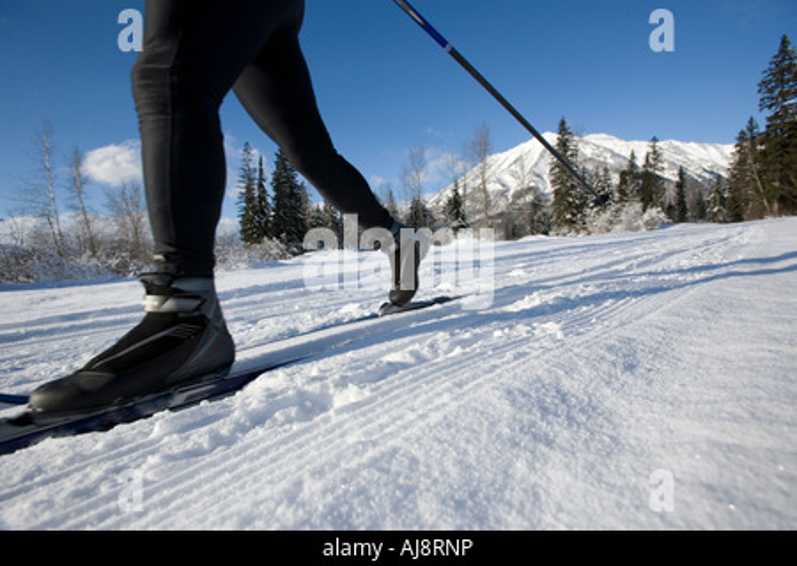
What's the z-distance of the black ski boot at (151, 351) from the camera?
Options: 86 centimeters | 55 centimeters

55 centimeters

Estimate the camera's range to the spot at pixel (220, 36).
Options: 23 centimeters | 36 centimeters | 57 centimeters

57 centimeters

camera to the spot at pixel (84, 382) distance pls
Options: 85 centimeters | 51 centimeters

51 centimeters

What distance separates the spot at pixel (176, 29) from the camera?
Options: 185 centimeters | 341 centimeters | 100 centimeters | 54 centimeters

54 centimeters

Tell me the distance from the camera to the spot at pixel (241, 22).
Options: 23 centimeters | 37 centimeters | 59 centimeters | 94 centimeters

59 centimeters

Could you tell me how far apart the black ski boot at (151, 351) and the spot at pixel (220, 36) really are?
Options: 154 centimeters | 81 centimeters | 43 centimeters | 292 centimeters

43 centimeters

